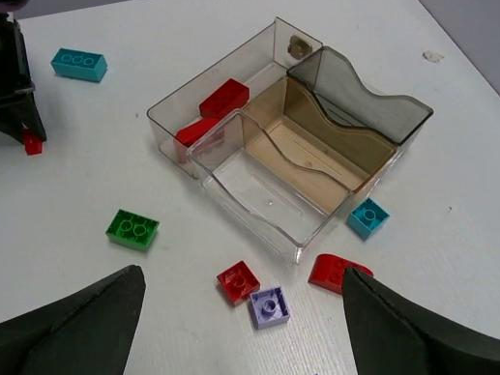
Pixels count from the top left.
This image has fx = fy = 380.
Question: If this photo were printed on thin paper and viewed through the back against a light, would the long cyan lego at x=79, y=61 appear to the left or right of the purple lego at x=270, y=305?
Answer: right

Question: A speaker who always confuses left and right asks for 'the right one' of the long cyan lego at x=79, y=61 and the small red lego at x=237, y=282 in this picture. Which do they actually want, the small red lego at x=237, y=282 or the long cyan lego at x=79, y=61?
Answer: the long cyan lego

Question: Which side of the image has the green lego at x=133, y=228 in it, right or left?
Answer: left

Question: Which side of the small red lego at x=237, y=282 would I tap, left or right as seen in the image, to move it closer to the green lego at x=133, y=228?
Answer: right

